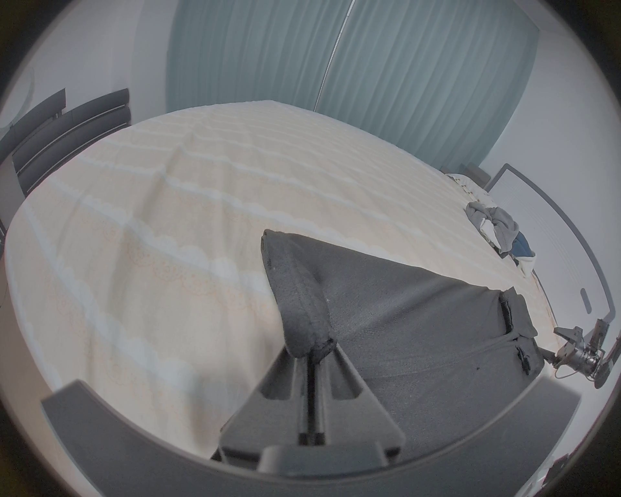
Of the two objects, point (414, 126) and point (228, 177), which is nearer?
point (228, 177)

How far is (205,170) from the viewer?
18.6 centimetres

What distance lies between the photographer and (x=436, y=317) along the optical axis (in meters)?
0.135

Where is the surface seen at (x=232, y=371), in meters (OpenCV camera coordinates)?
(-0.043, 0.069, 0.076)

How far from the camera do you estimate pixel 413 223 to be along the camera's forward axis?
25.4 cm

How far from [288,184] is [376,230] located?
0.130 m

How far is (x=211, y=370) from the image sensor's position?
73 mm

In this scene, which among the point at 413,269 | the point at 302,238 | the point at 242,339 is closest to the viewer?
the point at 242,339

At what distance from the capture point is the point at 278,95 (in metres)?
1.086

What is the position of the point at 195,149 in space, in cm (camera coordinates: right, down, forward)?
(-18.4, -16.0, 21.4)

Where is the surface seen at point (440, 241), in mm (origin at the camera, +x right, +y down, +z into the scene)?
(232, -13, 251)

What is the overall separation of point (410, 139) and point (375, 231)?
1584 millimetres

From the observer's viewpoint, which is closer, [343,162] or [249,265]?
[249,265]

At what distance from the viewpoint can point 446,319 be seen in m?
0.136

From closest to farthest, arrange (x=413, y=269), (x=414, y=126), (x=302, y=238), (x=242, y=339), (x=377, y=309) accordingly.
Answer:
(x=242, y=339)
(x=377, y=309)
(x=302, y=238)
(x=413, y=269)
(x=414, y=126)

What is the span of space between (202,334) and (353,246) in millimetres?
152

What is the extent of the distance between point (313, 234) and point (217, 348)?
12.5 cm

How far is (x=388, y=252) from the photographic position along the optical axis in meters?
0.185

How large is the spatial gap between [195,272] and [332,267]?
0.105 meters

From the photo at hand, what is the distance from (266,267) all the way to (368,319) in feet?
0.282

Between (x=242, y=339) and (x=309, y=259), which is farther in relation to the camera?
(x=309, y=259)

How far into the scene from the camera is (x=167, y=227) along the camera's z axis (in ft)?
0.393

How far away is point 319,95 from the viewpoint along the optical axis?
106.1 centimetres
